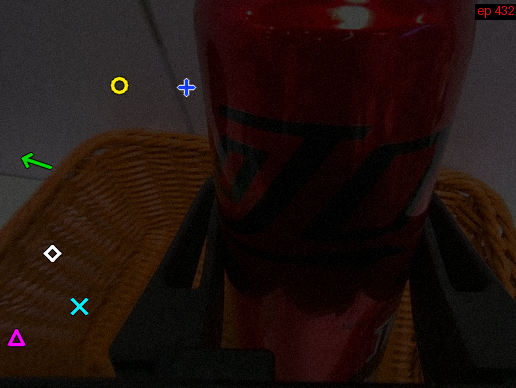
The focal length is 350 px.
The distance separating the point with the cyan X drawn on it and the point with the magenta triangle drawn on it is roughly 4.4 centimetres.
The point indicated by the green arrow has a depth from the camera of 37.0 centimetres.
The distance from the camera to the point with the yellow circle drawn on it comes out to 25.3 centimetres.
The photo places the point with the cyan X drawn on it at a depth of 26.0 centimetres.
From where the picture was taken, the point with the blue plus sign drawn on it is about 23.7 centimetres away.
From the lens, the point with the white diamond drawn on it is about 24.9 centimetres away.
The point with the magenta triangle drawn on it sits 22.0 centimetres from the camera.
